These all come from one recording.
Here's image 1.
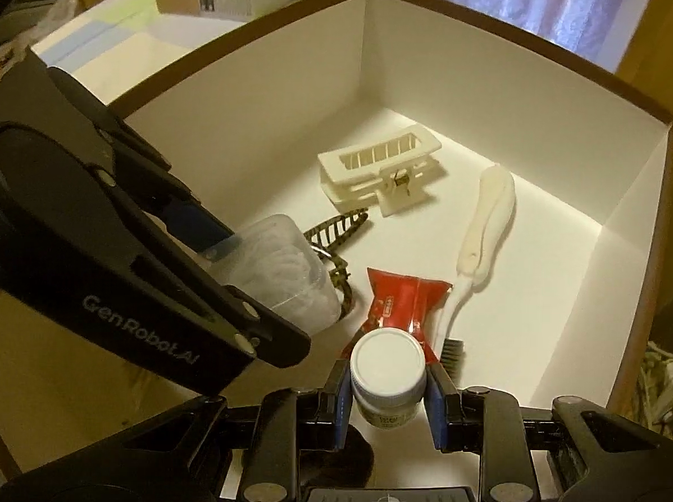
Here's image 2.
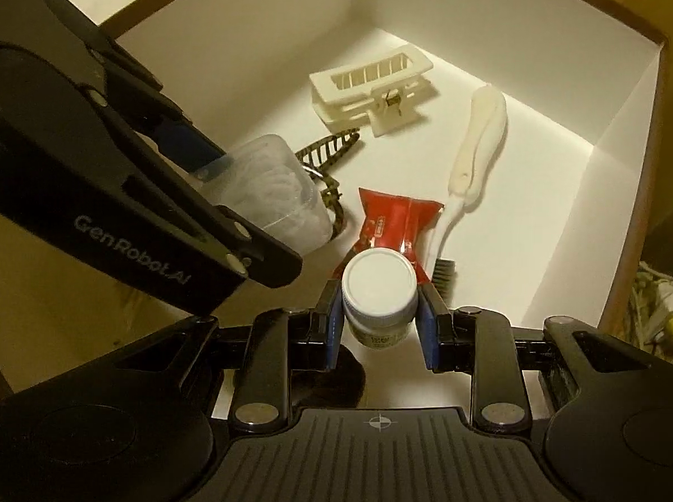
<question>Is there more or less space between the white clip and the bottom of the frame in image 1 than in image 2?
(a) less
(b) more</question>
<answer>a</answer>
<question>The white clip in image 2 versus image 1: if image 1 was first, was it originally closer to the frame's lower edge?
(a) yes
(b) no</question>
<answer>a</answer>
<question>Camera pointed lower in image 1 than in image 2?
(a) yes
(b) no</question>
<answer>b</answer>
